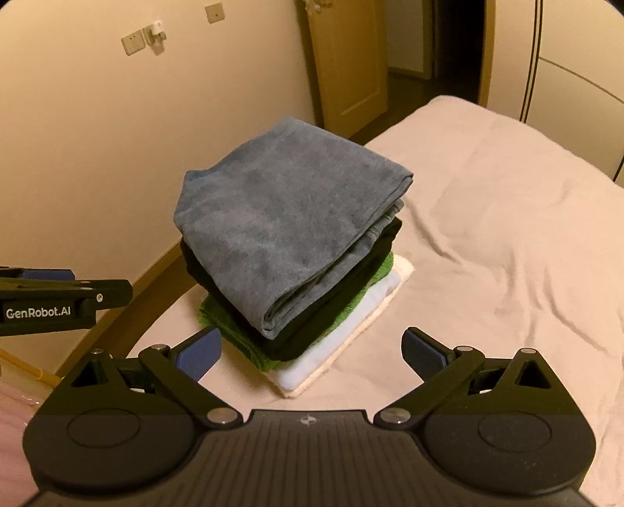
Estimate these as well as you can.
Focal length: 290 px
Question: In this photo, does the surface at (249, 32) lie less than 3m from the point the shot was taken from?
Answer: yes

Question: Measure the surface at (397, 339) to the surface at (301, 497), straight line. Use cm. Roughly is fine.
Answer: The distance is about 46cm.

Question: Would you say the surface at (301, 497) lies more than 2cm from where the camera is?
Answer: yes

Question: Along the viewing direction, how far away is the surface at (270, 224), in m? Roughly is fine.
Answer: It's about 0.32m away.

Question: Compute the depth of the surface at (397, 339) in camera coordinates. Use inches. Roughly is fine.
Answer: Close to 18in.

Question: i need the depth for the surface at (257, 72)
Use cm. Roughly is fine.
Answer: Roughly 127cm.

